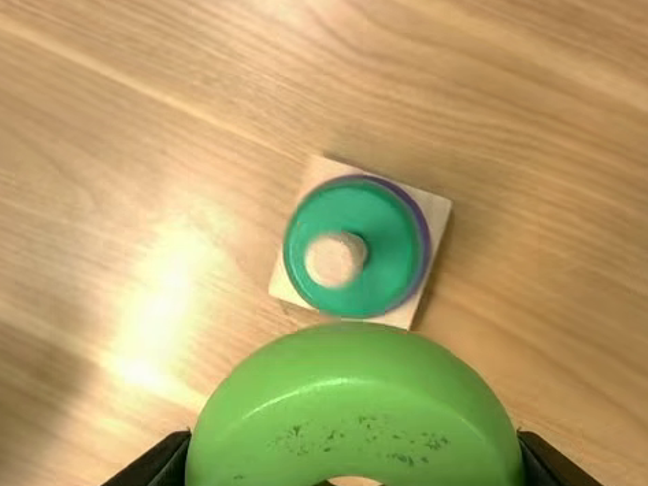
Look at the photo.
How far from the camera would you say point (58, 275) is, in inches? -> 13.3
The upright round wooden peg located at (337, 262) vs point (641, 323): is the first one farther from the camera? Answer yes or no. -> no
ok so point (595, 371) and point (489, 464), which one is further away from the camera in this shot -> point (595, 371)
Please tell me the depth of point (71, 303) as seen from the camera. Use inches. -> 13.3
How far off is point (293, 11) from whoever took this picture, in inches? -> 12.5
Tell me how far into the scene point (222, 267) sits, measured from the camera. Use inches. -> 12.9
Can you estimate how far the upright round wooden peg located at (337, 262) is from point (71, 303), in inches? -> 8.6
